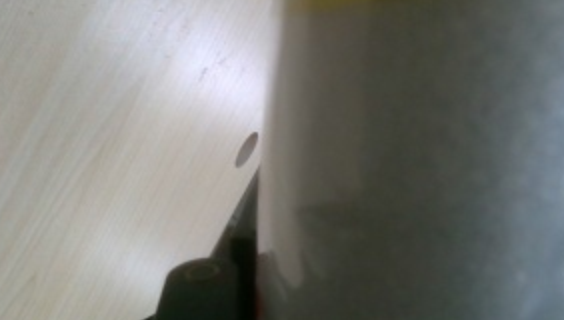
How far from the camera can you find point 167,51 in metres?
0.303

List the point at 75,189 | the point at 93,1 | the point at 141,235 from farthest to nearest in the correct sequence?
the point at 141,235 > the point at 75,189 > the point at 93,1

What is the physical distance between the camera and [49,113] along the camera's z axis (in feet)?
0.791

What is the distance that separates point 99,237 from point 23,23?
186mm

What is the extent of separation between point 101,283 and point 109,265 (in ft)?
0.057

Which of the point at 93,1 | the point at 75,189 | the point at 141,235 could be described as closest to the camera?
the point at 93,1

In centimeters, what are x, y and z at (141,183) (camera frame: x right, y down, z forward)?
(-11.0, 1.8, 35.6)

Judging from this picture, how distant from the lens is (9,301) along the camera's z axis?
0.291 metres

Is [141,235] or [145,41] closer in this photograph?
[145,41]

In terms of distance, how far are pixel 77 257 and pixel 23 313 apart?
4.7cm

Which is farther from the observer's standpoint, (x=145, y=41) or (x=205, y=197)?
(x=205, y=197)

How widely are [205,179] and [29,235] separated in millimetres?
194

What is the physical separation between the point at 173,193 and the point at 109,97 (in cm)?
15.0

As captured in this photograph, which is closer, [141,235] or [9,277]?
[9,277]

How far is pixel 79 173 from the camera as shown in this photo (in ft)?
0.945

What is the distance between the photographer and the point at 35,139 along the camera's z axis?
9.52 inches

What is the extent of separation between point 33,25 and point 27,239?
5.37 inches

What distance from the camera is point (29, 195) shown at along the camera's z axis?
0.260 m

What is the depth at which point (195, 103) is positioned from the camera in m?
0.365

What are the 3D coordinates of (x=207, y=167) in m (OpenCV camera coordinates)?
(-0.074, 0.007, 0.446)

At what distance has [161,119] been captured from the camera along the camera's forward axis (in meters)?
0.335

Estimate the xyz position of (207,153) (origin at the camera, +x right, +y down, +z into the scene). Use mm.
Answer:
(-71, -6, 430)

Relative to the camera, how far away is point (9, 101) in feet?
0.708
